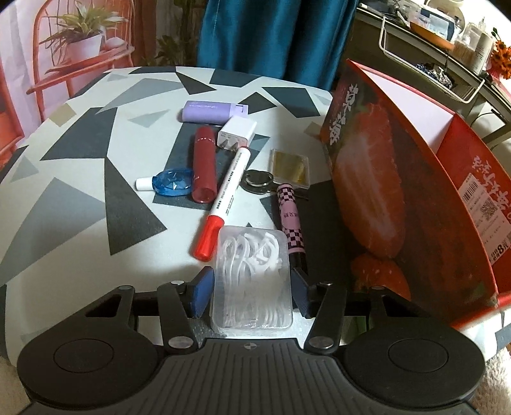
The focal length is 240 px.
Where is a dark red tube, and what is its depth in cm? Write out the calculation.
Location: (203, 164)
Edge pixels: (192, 163), (216, 165)
Span in pixels = √((216 − 192)² + (165 − 163)²) = 24 px
Actual span ≈ 2.3 cm
Distance = focal length × actual span / span in pixels = 240 × 2.3 / 24 = 23.0 cm
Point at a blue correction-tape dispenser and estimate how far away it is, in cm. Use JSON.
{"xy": [171, 182], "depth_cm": 20.8}
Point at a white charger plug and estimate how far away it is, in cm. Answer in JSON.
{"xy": [237, 134], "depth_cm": 25.3}
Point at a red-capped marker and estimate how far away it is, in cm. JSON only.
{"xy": [223, 195], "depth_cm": 21.1}
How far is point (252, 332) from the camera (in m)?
0.120
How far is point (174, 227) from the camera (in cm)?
19.6
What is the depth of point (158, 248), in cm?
18.0
